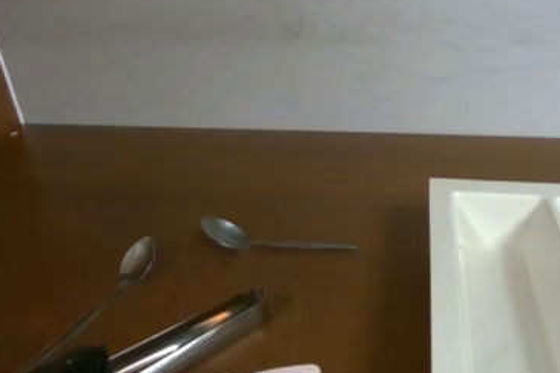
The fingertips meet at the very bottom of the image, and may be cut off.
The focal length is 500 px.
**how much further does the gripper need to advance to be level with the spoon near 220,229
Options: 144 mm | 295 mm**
295 mm

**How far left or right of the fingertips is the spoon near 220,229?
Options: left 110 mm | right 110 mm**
left 110 mm

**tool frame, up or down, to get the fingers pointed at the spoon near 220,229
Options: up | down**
down

